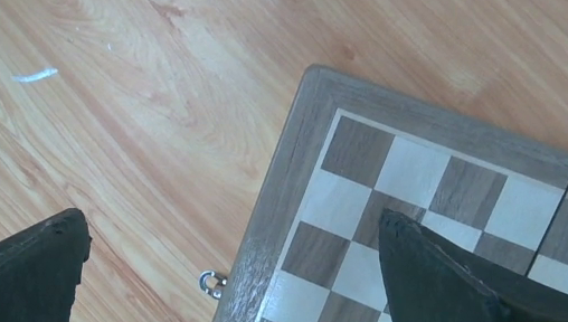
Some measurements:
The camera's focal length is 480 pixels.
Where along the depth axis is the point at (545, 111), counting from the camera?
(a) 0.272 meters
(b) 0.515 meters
(a)
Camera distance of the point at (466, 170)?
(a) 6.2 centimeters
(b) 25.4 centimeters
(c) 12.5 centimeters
(b)
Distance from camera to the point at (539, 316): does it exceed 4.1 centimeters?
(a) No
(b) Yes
(b)
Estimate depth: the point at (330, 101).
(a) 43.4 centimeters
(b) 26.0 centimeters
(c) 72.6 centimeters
(b)
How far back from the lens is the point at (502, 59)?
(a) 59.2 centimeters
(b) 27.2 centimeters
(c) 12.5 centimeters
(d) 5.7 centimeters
(b)
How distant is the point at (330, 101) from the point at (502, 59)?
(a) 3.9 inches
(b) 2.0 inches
(a)
